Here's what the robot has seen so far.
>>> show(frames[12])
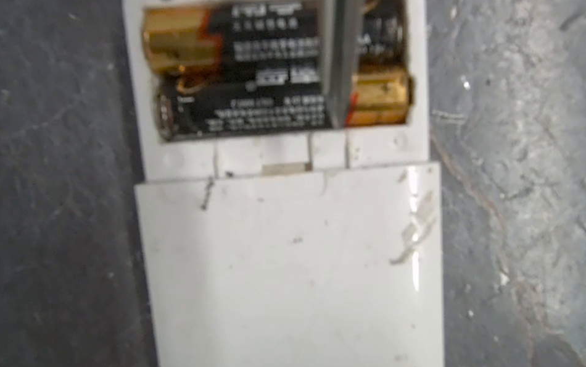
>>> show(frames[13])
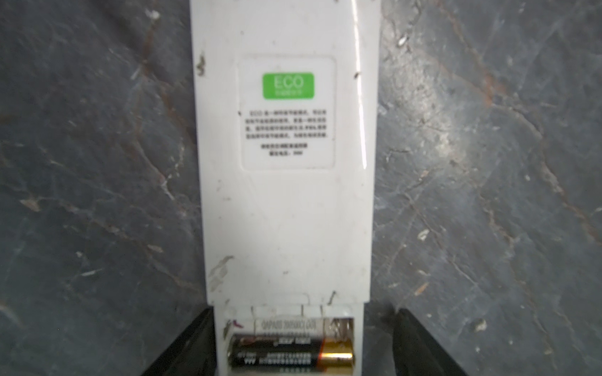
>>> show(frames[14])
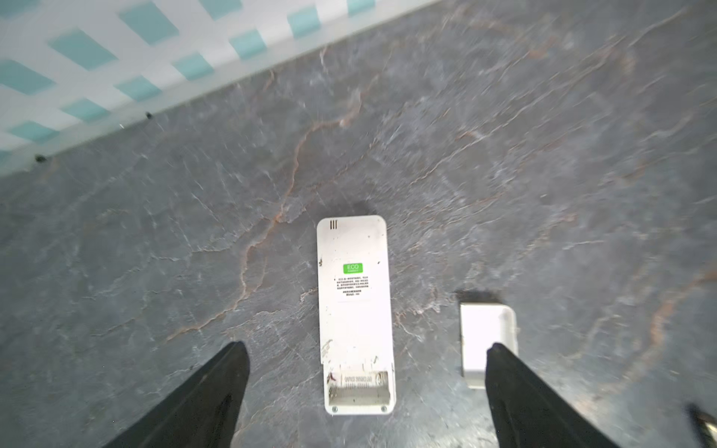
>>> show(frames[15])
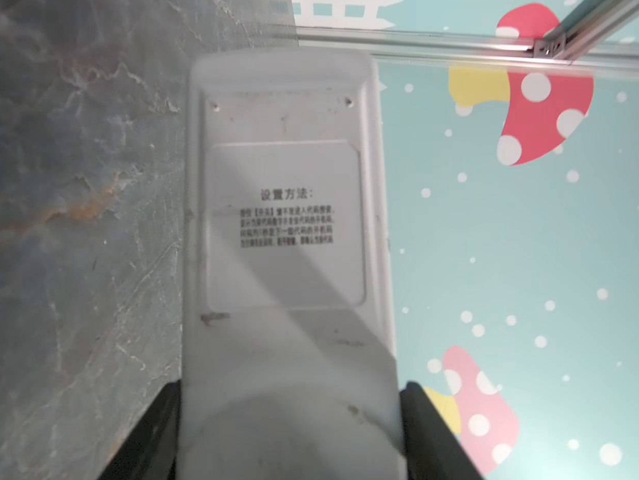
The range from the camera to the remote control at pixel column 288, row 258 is 3.5 inches.
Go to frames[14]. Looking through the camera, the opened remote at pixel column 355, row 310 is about 7.4 inches away.
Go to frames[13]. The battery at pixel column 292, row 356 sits 3.4 inches from the camera.
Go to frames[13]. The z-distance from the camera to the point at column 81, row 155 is 3.5 inches.
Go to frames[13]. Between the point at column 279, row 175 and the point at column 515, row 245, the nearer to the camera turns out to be the point at column 279, row 175.
